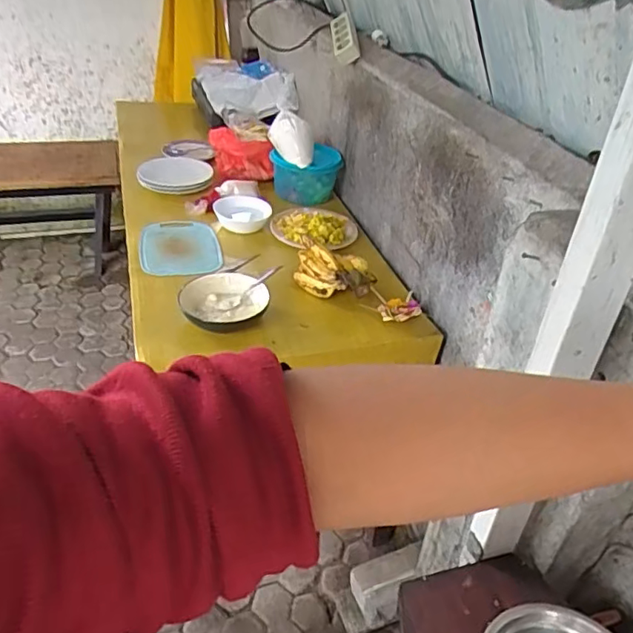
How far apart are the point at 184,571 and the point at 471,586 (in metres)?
0.65

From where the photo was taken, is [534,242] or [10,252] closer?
[534,242]

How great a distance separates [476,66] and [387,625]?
1249mm

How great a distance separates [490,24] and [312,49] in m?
0.82

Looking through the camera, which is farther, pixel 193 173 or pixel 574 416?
pixel 193 173

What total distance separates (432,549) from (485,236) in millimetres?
620

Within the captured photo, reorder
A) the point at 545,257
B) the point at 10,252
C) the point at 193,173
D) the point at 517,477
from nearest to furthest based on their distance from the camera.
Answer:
the point at 517,477 < the point at 545,257 < the point at 193,173 < the point at 10,252

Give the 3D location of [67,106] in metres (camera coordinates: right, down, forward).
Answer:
(-1.007, -0.851, 2.283)

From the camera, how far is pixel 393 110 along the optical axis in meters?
1.26

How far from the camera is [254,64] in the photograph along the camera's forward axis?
6.452ft

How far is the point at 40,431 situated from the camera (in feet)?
0.71

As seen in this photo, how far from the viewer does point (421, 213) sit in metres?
1.22

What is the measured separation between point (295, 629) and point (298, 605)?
0.06 m

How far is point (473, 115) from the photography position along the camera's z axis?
1.04 m

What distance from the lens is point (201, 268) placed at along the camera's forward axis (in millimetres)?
1307

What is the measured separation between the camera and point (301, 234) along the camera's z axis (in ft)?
4.53

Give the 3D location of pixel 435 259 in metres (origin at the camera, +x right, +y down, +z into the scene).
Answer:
(0.247, -0.118, 1.172)

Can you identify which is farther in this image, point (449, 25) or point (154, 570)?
point (449, 25)

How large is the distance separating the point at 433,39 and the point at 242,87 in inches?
34.53

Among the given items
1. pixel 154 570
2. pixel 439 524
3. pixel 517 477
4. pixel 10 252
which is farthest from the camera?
pixel 10 252

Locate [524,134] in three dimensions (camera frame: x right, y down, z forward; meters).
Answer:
(0.326, -0.285, 0.884)

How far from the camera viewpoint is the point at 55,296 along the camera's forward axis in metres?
2.33

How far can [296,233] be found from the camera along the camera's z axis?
1.38 m
